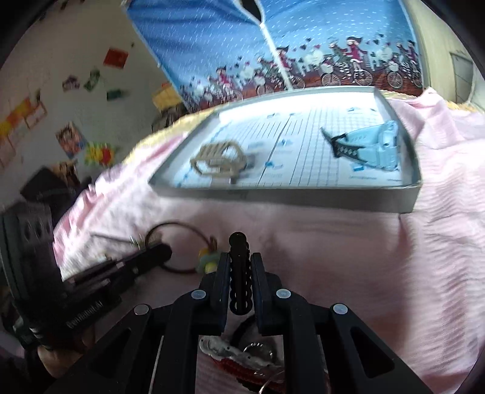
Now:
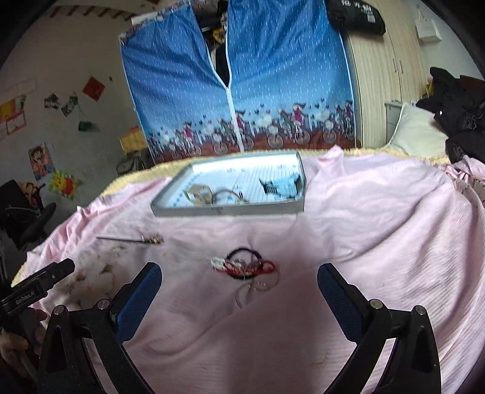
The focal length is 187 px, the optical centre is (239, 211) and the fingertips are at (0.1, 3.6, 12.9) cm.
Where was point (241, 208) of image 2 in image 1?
[287, 193]
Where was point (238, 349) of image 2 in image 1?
out of view
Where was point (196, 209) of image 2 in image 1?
[209, 191]
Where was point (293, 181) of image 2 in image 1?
[392, 140]
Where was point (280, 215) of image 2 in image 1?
[364, 216]
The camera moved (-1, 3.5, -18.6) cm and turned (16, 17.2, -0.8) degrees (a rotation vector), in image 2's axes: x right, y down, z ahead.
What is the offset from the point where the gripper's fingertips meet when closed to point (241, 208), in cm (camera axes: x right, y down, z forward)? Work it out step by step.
Match in image 1: (287, 193)
Lens distortion: small
With the camera's turn undone = (287, 193) rotated by (-16, -17.2, 0.8) degrees = (230, 246)
Parallax in y = 246 - 208 = 38 px
Pixels from centre = 246 - 211 = 35 px
Depth = (focal length × move down - pixels from centre × move ahead) / parallax = (187 × 3.5 - 35 × (-18.6)) / 38 = (654.5 - (-651)) / 38 = 1305.5 / 38 = 34.4 cm
Right of the camera = (x - centre x) × depth / focal length = (241 - 239) × 34.4 / 187 = 0.4 cm
Down from the camera = (y - centre y) × depth / focal length = (208 - 211) × 34.4 / 187 = -0.6 cm
Offset = (right, down, depth) - fingertips = (0.4, -0.6, 34.4) - (0.1, 3.6, 12.9) = (0.3, -4.2, 21.5) cm
Between the fingers? no
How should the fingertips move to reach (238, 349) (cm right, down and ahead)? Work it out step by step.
Match in image 1: out of view, so can't triangulate
Depth by eye ≈ 14.4 cm
Right of the camera ≈ -0.1 cm
Down from the camera ≈ 13.3 cm
Offset = (right, down, depth) - fingertips = (-0.1, 13.3, 14.4) - (0.1, 3.6, 12.9) = (-0.2, 9.7, 1.5) cm
Between the fingers? no
